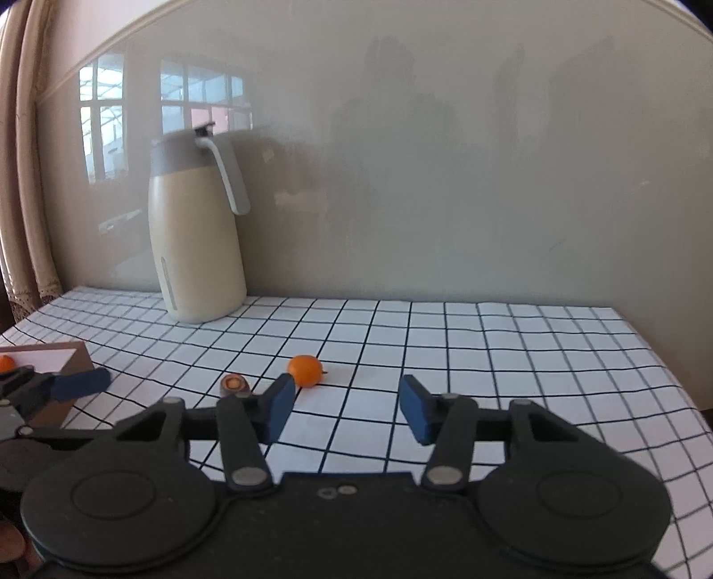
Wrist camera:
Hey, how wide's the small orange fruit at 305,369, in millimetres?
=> 34 mm
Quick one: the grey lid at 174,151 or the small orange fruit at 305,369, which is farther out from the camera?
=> The grey lid
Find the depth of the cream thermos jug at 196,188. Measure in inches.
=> 15.2 in
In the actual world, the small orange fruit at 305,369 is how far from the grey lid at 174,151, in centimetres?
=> 32.6 cm
